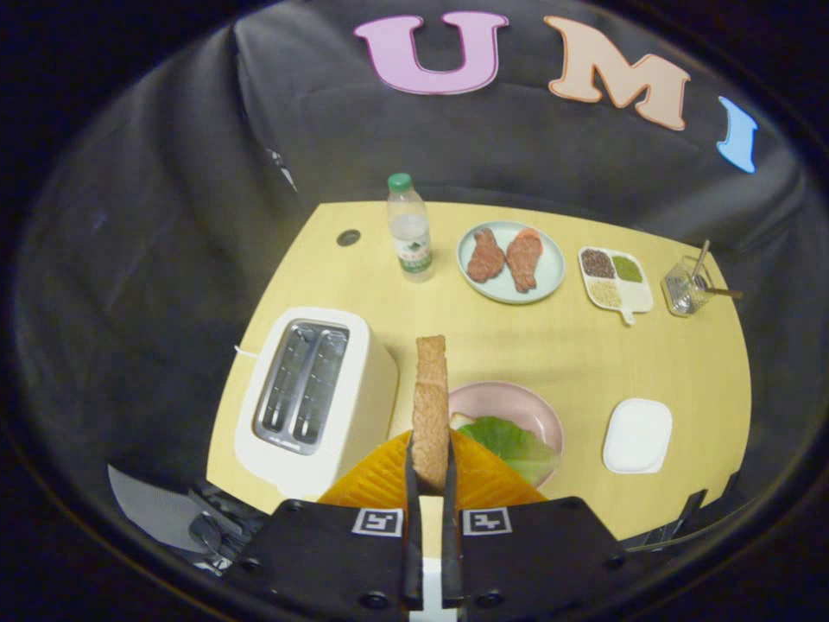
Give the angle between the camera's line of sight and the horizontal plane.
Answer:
59°
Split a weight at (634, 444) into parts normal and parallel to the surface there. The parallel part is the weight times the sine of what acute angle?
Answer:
3°
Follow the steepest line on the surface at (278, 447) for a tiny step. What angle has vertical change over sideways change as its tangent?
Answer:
15°
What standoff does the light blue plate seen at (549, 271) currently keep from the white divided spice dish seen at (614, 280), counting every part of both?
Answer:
0.044m
